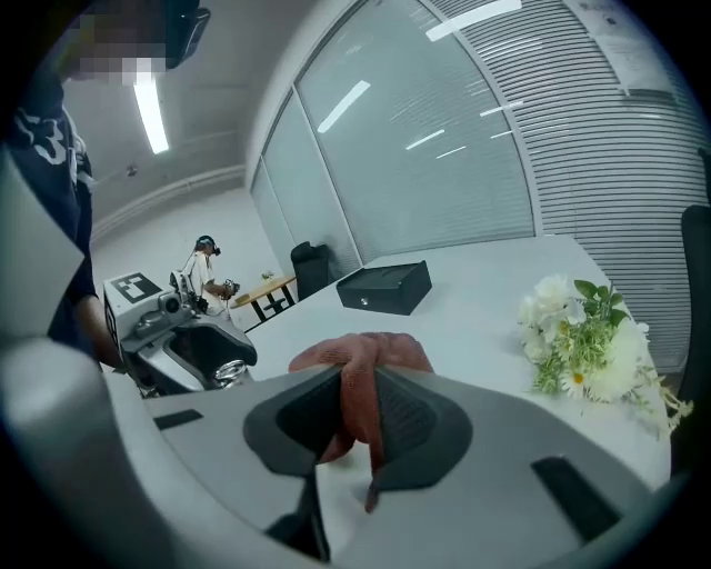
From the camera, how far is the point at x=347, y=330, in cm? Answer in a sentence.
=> Relative to the camera, the point at x=347, y=330 sits at a depth of 40.2 centimeters.
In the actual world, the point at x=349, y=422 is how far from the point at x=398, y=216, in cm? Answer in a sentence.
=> Taking depth into account, the point at x=349, y=422 and the point at x=398, y=216 are 98.6 centimeters apart.
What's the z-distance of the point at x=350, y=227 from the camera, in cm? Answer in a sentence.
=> By my estimate, the point at x=350, y=227 is 123.2 centimeters from the camera.
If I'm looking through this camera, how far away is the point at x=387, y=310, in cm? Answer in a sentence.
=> The point at x=387, y=310 appears at a camera distance of 40.3 centimeters.
